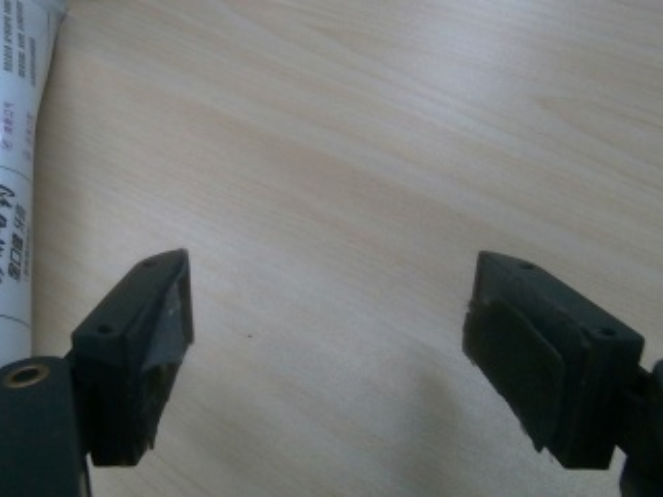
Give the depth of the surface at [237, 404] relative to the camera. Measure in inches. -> About 4.7 in.
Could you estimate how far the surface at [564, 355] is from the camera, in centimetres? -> About 6.3 cm.
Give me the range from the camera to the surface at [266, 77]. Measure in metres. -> About 0.182 m.
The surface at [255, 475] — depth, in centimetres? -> About 11.3 cm.
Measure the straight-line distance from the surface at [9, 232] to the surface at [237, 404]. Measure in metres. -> About 0.078 m.
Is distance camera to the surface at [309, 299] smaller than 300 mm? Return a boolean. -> True
